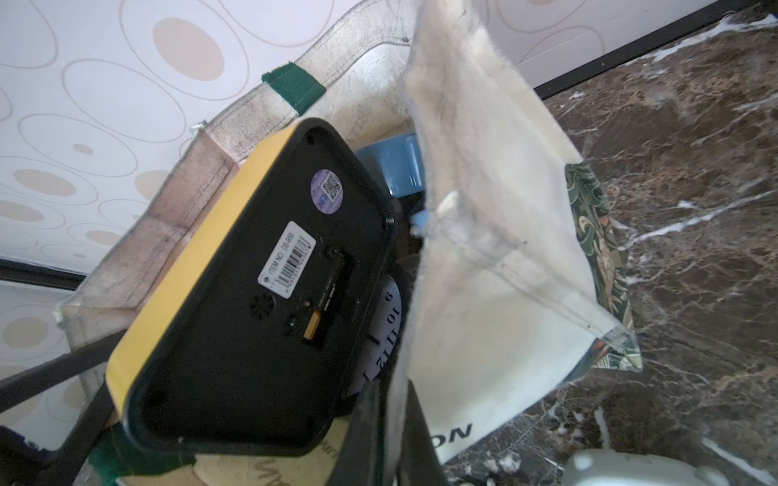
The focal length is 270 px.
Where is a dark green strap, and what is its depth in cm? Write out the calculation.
Position in the image: (290, 79)
Edge pixels: (276, 68), (313, 102)
Span in the image = sqrt((313 - 276)**2 + (102 - 68)**2) = 50 px
Actual span ~ 3.8 cm
Depth = focal length * actual span / span in the image = 270 * 3.8 / 50 = 20.5 cm
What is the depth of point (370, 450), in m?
0.063
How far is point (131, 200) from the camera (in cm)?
44.4
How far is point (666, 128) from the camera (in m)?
0.244
